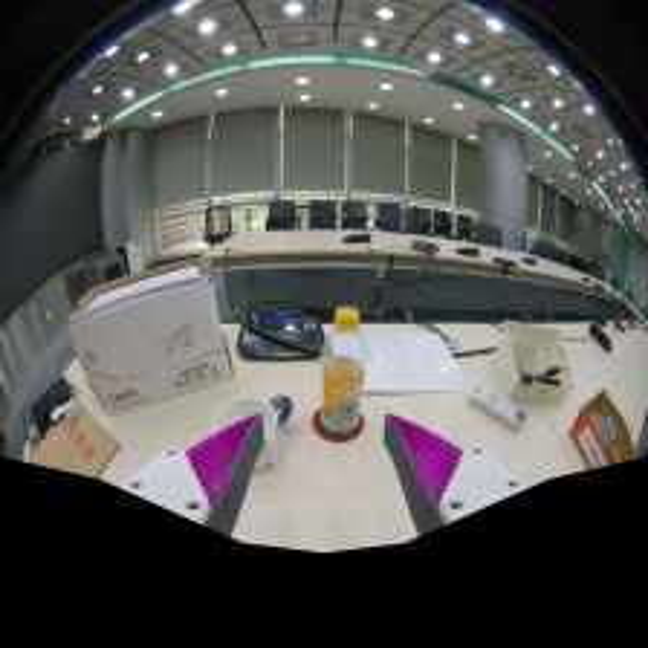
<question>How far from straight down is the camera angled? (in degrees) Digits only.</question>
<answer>61</answer>
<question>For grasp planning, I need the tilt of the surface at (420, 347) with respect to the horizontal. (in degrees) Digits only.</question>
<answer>3</answer>
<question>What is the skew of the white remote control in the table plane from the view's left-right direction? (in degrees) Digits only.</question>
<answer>53</answer>
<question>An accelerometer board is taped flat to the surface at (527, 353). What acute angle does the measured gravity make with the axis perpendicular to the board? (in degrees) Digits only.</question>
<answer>87</answer>
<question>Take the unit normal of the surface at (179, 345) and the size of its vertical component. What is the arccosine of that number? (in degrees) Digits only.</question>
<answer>87</answer>
